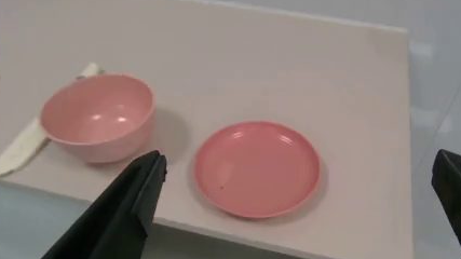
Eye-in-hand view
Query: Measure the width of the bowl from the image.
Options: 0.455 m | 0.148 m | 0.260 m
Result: 0.148 m
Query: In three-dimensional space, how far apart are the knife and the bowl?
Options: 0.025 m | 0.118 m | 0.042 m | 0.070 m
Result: 0.118 m
